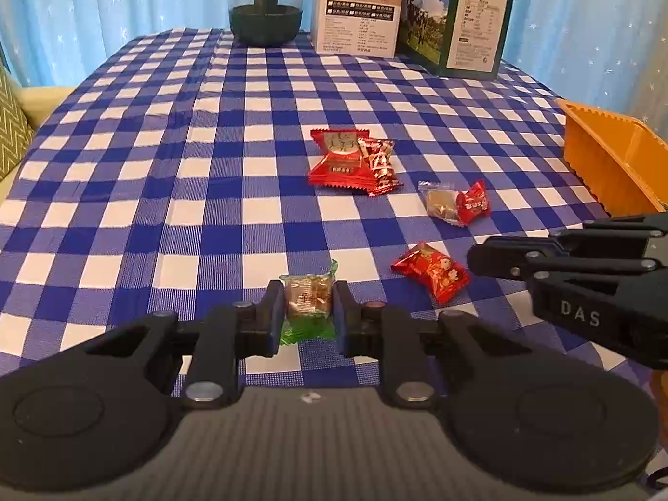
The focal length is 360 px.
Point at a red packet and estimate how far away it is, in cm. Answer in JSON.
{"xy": [430, 266], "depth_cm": 20.6}
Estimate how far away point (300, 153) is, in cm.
31.6
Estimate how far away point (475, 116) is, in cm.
40.6
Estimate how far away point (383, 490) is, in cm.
3.7
